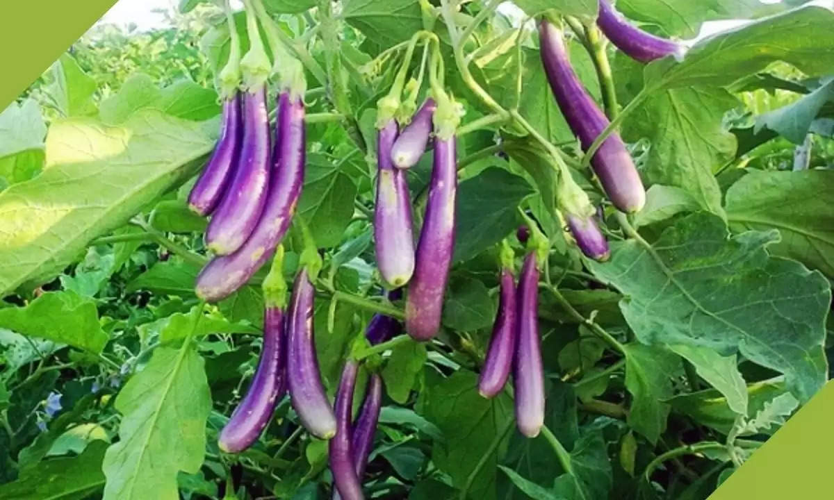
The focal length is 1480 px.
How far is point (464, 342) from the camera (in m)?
1.605
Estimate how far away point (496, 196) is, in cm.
149.0
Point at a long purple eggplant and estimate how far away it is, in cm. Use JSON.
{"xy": [274, 207], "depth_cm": 129.0}
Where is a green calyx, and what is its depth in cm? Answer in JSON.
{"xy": [275, 282], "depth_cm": 142.4}
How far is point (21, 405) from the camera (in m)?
2.008
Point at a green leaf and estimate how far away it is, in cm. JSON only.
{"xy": [687, 140], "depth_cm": 155.5}
